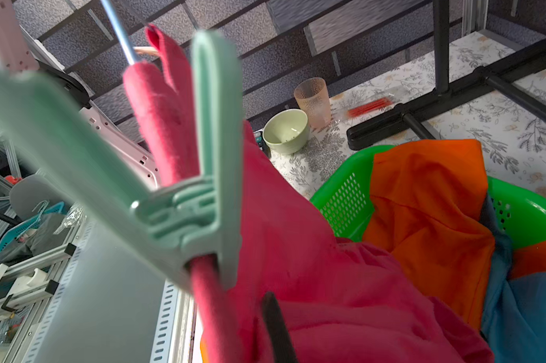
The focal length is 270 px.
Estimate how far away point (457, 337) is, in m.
0.233
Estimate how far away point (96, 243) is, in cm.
77.5
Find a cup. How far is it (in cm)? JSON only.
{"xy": [310, 93], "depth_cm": 66.1}
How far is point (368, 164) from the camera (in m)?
0.427
